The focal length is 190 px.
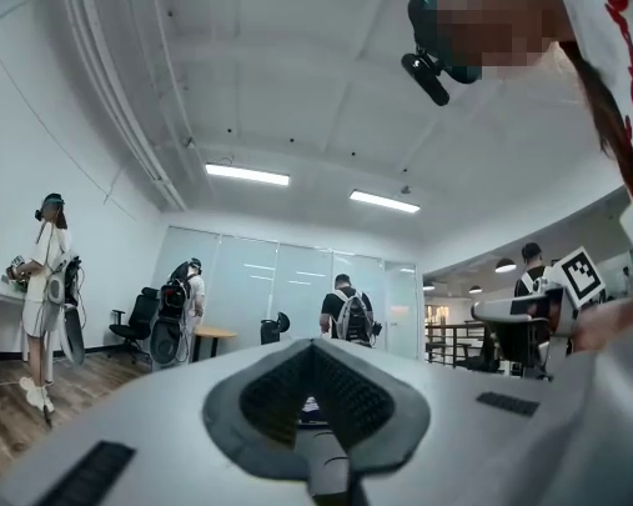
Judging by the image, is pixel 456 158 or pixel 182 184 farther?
pixel 182 184

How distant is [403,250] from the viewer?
154.54 inches

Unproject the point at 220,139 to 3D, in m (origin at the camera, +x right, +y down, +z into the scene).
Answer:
(-1.505, -1.799, 2.492)

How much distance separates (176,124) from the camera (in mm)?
2146

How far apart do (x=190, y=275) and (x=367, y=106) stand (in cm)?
303.0

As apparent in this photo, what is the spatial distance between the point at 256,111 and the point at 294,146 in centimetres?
78.3

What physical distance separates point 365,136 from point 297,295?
2.761 m

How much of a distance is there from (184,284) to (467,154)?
447.7 centimetres

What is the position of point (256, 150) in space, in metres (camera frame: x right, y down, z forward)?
(-0.908, -1.572, 2.585)

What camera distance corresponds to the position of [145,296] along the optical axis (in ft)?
7.662

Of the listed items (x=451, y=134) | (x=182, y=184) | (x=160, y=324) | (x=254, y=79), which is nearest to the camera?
(x=160, y=324)

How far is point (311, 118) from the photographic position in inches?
91.53

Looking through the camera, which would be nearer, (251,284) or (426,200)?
(251,284)

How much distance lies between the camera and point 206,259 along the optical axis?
288.2 cm

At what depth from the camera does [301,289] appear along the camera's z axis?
3.164 metres

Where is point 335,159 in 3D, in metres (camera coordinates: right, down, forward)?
(0.312, -1.516, 2.854)

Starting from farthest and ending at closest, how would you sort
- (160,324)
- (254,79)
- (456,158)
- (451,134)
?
(456,158) > (451,134) > (254,79) > (160,324)

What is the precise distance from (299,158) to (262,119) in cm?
79.5

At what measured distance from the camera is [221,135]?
2513 millimetres

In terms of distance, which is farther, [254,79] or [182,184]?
[182,184]

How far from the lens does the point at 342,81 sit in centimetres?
181.4

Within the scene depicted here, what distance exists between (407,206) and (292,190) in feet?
7.230

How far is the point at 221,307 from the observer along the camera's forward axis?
8.948ft
